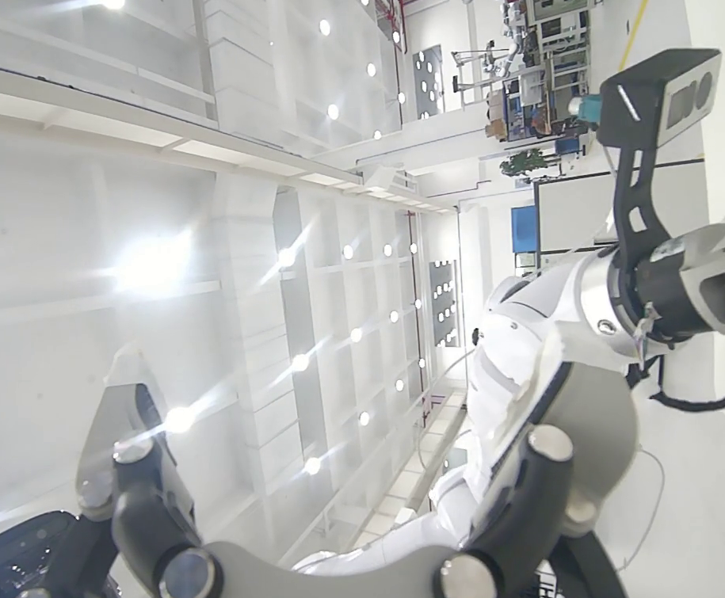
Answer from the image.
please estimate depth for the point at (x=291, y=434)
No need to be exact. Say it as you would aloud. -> four hundred forty-nine centimetres
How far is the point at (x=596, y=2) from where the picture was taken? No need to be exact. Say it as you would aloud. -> four hundred seventy-three centimetres
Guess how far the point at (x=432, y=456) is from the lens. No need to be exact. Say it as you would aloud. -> six hundred forty-five centimetres
